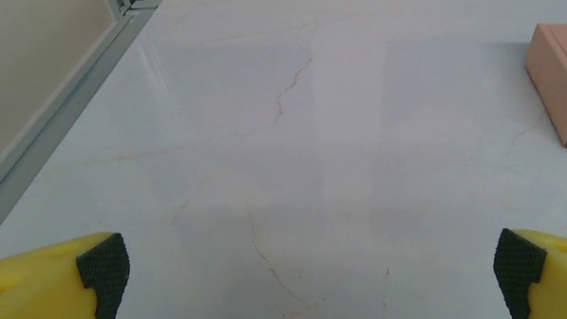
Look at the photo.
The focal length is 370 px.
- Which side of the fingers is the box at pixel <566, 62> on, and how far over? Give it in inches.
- 7.4 inches to the right, more or less.
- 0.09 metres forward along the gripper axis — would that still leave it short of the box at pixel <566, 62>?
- yep
